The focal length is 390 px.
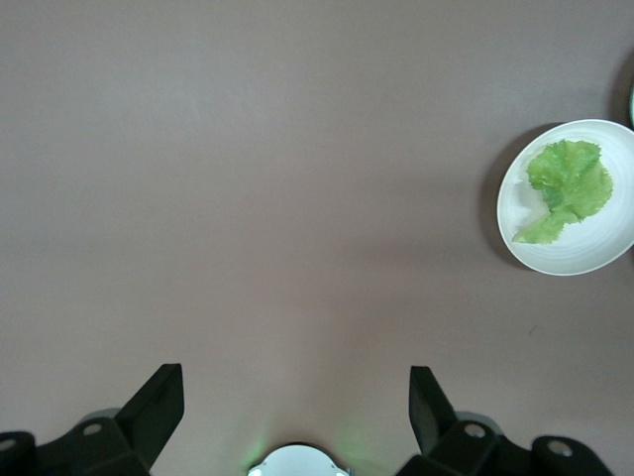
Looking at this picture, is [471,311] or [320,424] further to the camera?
[320,424]

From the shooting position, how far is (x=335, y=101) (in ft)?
1.776

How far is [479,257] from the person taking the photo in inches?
23.81

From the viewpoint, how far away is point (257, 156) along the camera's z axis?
1.853 feet

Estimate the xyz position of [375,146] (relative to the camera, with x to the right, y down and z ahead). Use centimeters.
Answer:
(8.1, -13.9, 55.8)

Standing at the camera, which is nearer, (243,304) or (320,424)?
(243,304)

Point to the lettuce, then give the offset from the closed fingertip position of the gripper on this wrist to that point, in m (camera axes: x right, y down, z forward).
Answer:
(567,183), offset (0.368, -0.147, 0.387)

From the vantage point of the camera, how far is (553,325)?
63.6 cm

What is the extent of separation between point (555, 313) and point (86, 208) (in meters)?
0.771

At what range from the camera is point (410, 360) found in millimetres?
658

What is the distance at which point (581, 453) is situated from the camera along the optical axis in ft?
0.308

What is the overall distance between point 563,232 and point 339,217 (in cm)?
34.3

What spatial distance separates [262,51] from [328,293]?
0.371 meters

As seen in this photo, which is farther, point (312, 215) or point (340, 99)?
point (312, 215)

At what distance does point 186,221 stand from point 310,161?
214 millimetres

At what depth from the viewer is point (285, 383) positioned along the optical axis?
0.674 m

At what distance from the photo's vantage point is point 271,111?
0.547 m

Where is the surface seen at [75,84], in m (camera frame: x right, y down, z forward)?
(-0.348, -0.224, 0.541)
